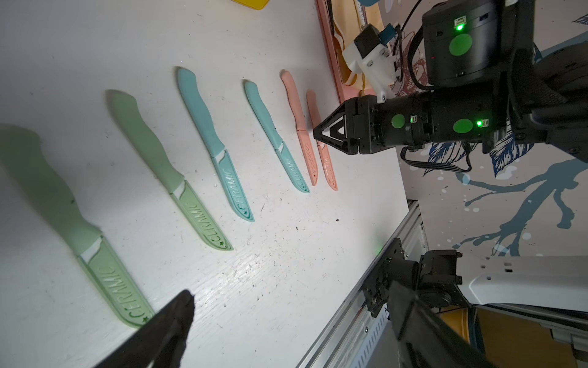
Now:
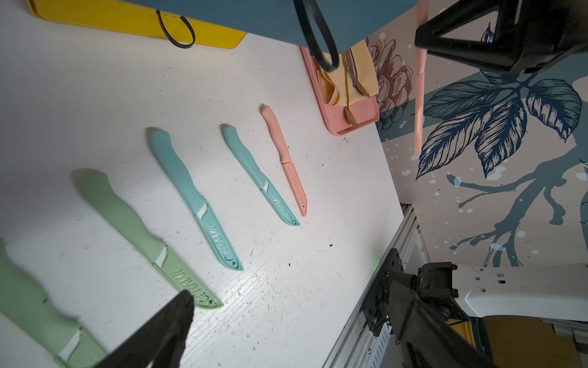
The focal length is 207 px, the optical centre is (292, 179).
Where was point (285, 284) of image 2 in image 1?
[291, 245]
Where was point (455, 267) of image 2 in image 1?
[460, 255]
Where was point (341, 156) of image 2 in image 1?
hidden
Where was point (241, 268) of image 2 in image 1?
[252, 219]
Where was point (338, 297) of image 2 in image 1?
[340, 271]
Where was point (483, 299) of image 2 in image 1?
[488, 287]
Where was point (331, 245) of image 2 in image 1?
[337, 219]
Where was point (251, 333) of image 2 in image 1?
[256, 284]
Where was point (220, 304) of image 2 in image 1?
[230, 247]
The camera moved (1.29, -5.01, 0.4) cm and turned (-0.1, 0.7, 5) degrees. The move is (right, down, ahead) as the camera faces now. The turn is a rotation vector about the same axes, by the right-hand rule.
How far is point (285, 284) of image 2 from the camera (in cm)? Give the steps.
Match in image 1: (291, 245)
Lens distortion: small, but non-square pixels can throw off triangulation
Estimated depth ≈ 29.2 cm
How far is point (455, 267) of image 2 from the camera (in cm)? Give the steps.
Match in image 1: (460, 255)
Lens distortion: small, but non-square pixels can throw off triangulation
Estimated depth ≈ 38.5 cm
